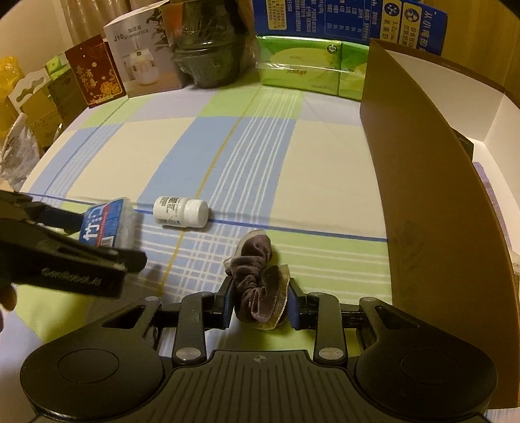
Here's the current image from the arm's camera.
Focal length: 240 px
Question: From the camera's viewpoint, would 'go left of the brown velvet scrunchie' be a good hint for finding the white pill bottle at (180, 211)?
a) no
b) yes
Answer: b) yes

Question: If the brown velvet scrunchie gets picked up only if it is not closer to the camera than the white pill bottle at (180, 211), does the brown velvet scrunchie get picked up?
a) yes
b) no
Answer: b) no

Question: Which side should I shove the cardboard box at (422, 195) from, right or left, so it slides out of the frame across the closer side edge?
a) left
b) right
Answer: a) left

Question: Judging sizes from this photo as if everything were the same distance away, would you overestimate or underestimate the size of the brown velvet scrunchie relative to the white pill bottle at (180, 211)?
a) underestimate
b) overestimate
Answer: b) overestimate

Question: If the cardboard box at (422, 195) were slid straight up to the top edge of the photo, would it still be in the left half?
a) no
b) yes
Answer: a) no

Question: From the camera's view, which way should the white pill bottle at (180, 211) be slid if it is meant to get closer to the brown velvet scrunchie sideways: right or left?
a) left
b) right
Answer: b) right

